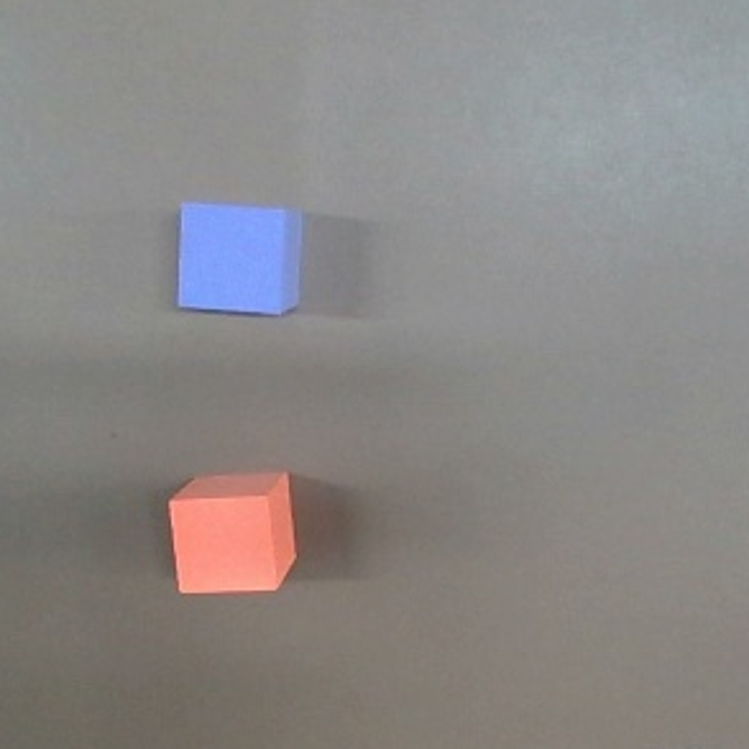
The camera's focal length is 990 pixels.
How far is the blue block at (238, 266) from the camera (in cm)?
56.6
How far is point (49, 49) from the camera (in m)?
0.613
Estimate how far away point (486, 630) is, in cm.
67.0
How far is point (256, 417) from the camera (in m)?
0.652
